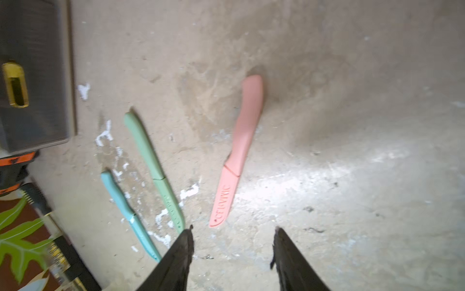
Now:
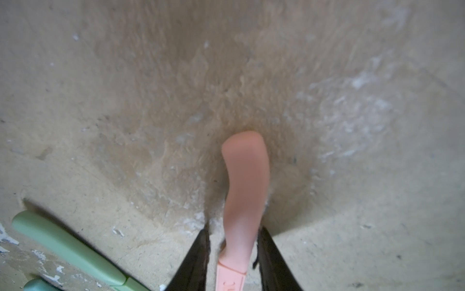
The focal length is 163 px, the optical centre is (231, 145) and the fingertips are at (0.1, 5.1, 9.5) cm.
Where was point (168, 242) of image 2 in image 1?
[198, 150]
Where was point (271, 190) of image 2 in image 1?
[263, 118]
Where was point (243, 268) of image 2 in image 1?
[238, 170]
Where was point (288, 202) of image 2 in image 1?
[271, 128]
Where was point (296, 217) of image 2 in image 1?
[274, 140]
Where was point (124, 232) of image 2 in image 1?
[175, 139]
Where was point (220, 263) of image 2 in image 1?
[225, 165]
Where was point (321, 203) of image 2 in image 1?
[289, 132]
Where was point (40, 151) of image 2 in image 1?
[154, 78]
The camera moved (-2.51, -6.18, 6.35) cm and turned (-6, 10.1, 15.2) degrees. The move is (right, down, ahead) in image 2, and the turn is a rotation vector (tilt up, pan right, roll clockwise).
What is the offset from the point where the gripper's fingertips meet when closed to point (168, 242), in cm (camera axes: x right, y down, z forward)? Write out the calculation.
In image 1: (198, 150)
Lens distortion: small
Without the rotation = (198, 150) rotated by (6, -10.1, -15.2) degrees = (167, 146)
Shift in y = 146 − 242 = -96 px
Pixels from centre = 146 − 145 = 1 px
Depth = (focal length × move down − pixels from centre × move ahead) ÷ shift = (163 × (-6.18) − 1 × 6.35) ÷ (-96) = (-1007.34 − 6.35) ÷ (-96) = -1013.69 ÷ (-96) = 10.6 cm
Right of the camera ≈ -4.1 cm
Down from the camera ≈ 5.9 cm
From the fingertips = (right, down, depth) − fingertips = (-4.1, 5.9, 10.6) − (0.1, 5.1, 9.5) = (-4.2, 0.8, 1.1) cm
Between the fingers? maybe
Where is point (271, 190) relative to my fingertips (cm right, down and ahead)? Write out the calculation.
In image 1: (263, 118)
Lens distortion: small
Without the rotation = (263, 118) rotated by (6, -10.1, -15.2) degrees = (224, 97)
Shift in y = 97 − 190 = -93 px
Pixels from centre = 97 − 145 = -48 px
Depth = (focal length × move down − pixels from centre × move ahead) ÷ shift = (163 × (-6.18) − (-48) × 6.35) ÷ (-93) = (-1007.34 − (-304.8)) ÷ (-93) = -702.54 ÷ (-93) = 7.6 cm
Right of the camera = (x − centre x) × depth ÷ focal length = (271 − 231) × 7.6 ÷ 163 = 1.9 cm
Down from the camera = (y − centre y) × depth ÷ focal length = (190 − 145) × 7.6 ÷ 163 = 2.1 cm
From the fingertips = (right, down, depth) − fingertips = (1.9, 2.1, 7.6) − (0.1, 5.1, 9.5) = (1.8, -3.0, -1.9) cm
Between the fingers? no
